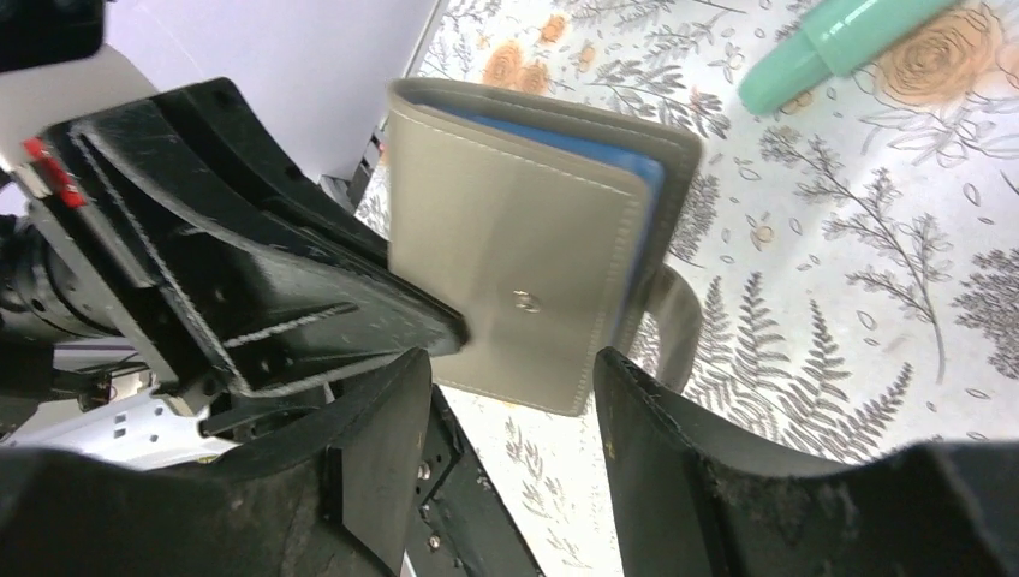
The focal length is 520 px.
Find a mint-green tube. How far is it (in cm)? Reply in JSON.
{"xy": [851, 29], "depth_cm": 20.7}
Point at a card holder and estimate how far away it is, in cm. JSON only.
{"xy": [540, 183], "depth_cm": 12.1}
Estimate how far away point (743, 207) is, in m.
0.259
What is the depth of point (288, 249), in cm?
16.0
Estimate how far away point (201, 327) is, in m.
0.169
